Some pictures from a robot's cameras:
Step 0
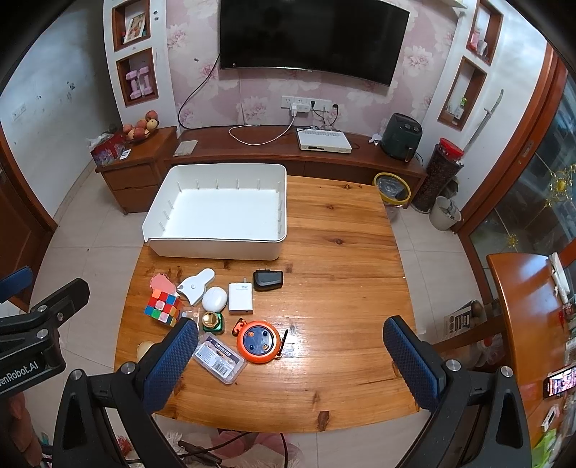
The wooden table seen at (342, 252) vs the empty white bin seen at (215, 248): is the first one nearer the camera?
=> Nope
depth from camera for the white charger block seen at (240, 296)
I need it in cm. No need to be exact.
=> 40
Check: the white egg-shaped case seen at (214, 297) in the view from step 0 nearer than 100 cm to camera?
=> Yep
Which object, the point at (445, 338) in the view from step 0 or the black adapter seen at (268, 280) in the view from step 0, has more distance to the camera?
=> point at (445, 338) in the view from step 0
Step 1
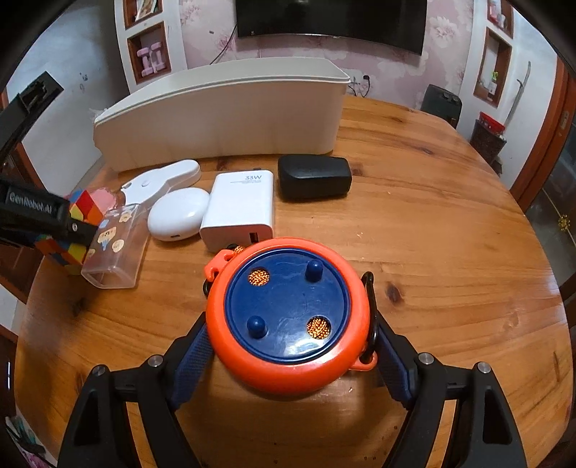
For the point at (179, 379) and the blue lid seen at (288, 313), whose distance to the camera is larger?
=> blue lid seen at (288, 313)
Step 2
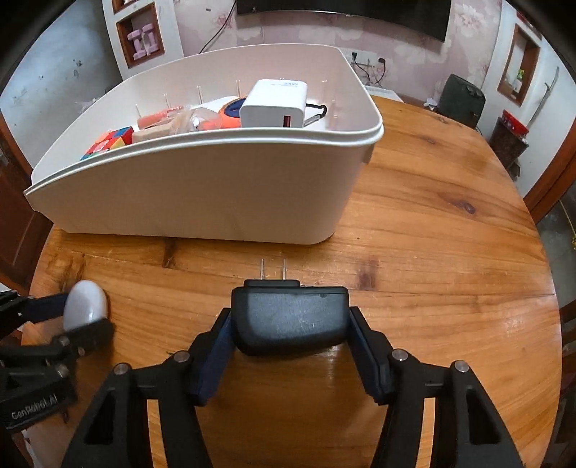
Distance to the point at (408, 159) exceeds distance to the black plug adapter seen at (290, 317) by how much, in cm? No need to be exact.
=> 9
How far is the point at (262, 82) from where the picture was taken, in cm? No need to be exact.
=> 14
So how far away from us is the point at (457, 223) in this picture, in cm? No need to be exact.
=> 15
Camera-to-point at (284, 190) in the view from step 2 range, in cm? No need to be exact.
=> 9
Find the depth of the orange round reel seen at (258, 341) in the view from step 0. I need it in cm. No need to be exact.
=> 35
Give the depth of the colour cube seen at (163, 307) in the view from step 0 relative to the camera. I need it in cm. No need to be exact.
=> 34
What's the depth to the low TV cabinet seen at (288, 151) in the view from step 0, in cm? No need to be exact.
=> 118
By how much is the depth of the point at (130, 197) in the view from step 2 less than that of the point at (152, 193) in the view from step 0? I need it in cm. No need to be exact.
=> 107
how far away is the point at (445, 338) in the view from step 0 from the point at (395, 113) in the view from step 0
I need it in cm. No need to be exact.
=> 145
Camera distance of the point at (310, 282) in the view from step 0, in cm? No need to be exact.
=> 46
